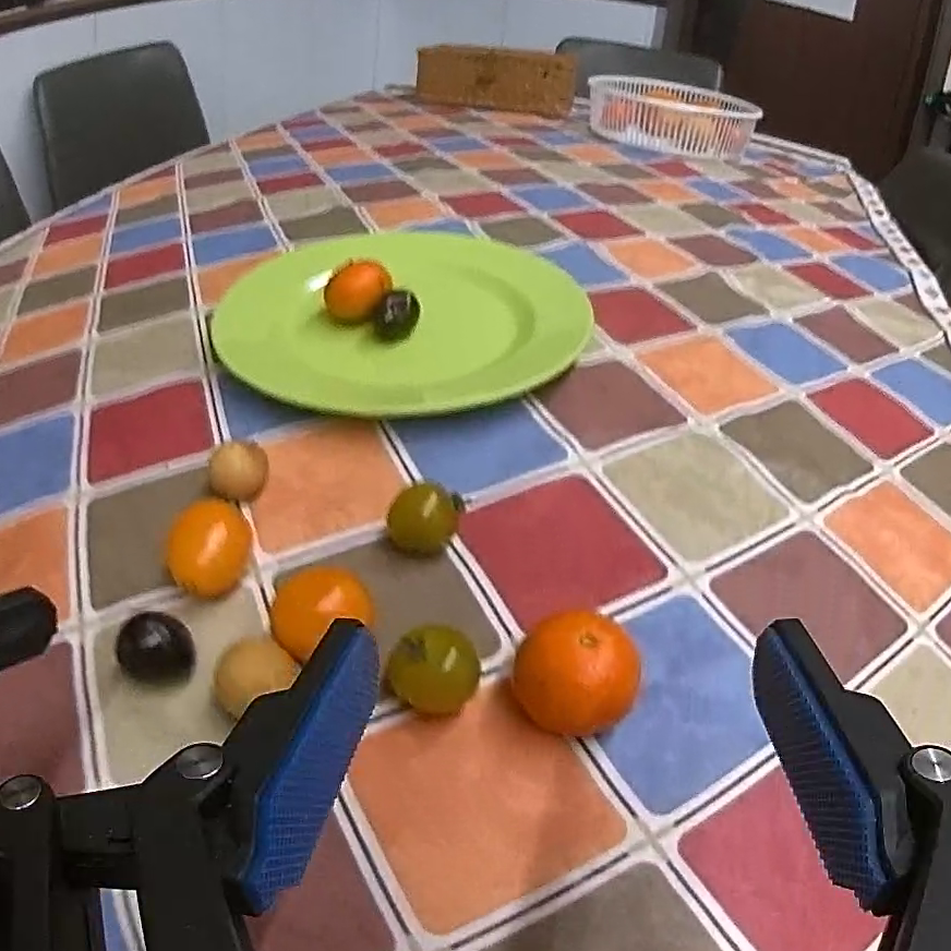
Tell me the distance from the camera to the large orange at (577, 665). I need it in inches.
The large orange at (577, 665) is at a depth of 7.4 in.
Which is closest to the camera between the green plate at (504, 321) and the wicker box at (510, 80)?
From the camera's viewpoint, the closer of the green plate at (504, 321) and the wicker box at (510, 80) is the green plate.
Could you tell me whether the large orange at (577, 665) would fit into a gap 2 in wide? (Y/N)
Y
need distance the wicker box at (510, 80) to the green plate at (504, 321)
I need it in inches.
Measured in 3D, the distance from the wicker box at (510, 80) to the green plate at (504, 321) is 29.6 in.
